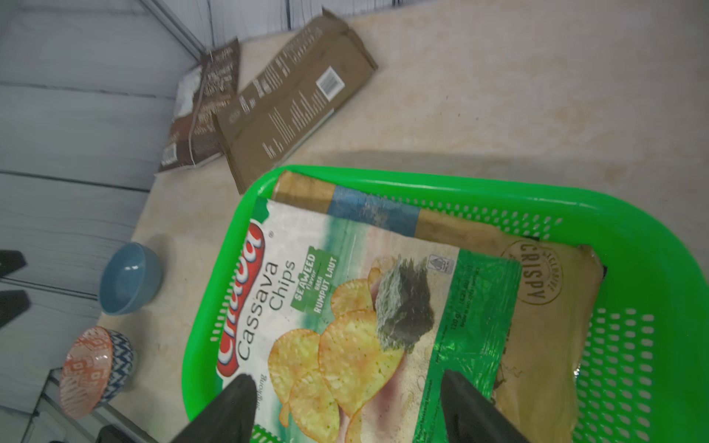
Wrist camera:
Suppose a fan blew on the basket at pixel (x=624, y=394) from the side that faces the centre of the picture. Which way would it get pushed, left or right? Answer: right
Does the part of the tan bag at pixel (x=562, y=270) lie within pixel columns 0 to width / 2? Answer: no
